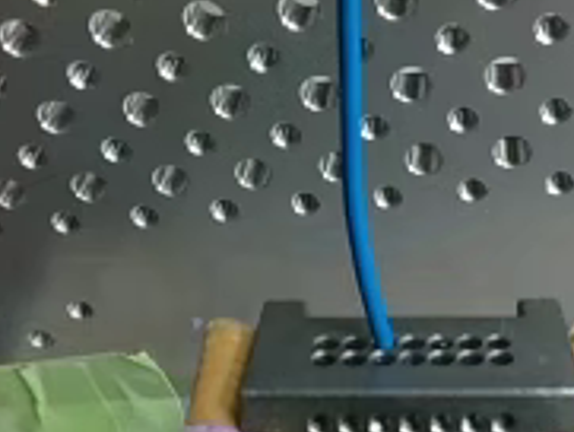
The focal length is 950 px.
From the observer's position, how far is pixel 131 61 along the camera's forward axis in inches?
8.20

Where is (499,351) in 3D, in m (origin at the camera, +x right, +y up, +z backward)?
(0.026, -0.016, -0.114)

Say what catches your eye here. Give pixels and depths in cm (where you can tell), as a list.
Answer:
- blue cable (353,96)
- black connector block (410,379): 11.0 cm

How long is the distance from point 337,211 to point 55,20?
0.244 feet

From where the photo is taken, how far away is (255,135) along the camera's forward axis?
21.6 centimetres

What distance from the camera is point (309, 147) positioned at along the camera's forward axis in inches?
8.52

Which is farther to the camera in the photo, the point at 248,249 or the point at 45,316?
the point at 45,316

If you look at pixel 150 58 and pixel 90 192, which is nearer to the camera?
pixel 150 58

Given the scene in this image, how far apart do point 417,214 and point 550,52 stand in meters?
0.052

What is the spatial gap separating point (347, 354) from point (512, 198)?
11.3 cm

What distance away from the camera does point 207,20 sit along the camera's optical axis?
0.202 m

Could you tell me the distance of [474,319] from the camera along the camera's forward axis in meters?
0.120

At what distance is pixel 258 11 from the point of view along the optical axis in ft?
0.643

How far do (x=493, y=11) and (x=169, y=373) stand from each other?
5.59 inches

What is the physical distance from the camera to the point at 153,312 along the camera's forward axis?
259 mm

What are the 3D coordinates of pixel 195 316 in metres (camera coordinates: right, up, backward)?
(-0.024, -0.027, -0.258)

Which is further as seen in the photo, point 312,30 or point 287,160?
point 287,160

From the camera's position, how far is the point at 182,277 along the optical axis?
0.250m
